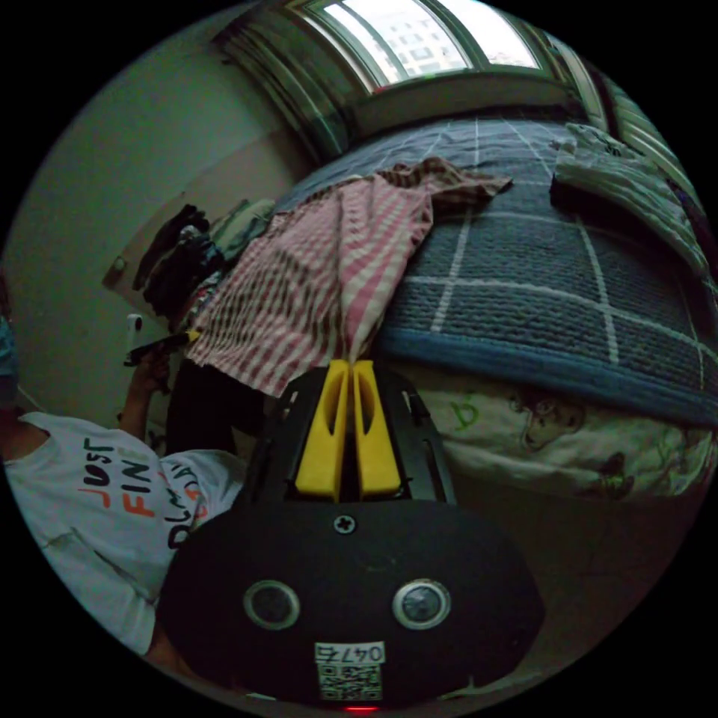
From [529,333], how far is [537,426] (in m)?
0.107

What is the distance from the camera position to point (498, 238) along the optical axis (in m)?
0.283

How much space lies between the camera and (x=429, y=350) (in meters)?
0.255

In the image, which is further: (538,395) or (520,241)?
(520,241)

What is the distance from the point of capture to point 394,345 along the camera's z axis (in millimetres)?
284

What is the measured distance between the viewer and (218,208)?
1291 millimetres

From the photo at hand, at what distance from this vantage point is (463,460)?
20.8 cm

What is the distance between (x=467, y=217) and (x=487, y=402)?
383mm

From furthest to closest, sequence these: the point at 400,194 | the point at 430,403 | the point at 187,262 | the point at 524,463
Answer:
the point at 187,262 → the point at 400,194 → the point at 430,403 → the point at 524,463

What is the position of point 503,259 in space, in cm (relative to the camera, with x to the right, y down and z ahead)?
(22.8, -16.6, 26.1)

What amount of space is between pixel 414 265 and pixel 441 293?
0.094 metres

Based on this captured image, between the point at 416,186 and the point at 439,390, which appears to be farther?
the point at 416,186

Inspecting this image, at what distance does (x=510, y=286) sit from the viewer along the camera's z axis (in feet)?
0.778

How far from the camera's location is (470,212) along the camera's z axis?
1.131 feet

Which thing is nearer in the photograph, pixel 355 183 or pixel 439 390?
pixel 439 390

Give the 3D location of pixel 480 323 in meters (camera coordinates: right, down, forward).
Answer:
(0.153, -0.052, 0.236)

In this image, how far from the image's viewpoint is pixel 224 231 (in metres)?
1.101

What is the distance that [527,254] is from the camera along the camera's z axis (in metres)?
0.242

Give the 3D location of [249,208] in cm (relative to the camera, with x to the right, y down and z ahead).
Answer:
(-80.2, -114.3, 116.5)

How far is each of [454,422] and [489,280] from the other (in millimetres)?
208

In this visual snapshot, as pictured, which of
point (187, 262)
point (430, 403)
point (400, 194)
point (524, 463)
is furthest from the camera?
point (187, 262)

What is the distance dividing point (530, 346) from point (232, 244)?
4.569 ft

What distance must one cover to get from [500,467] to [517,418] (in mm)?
57
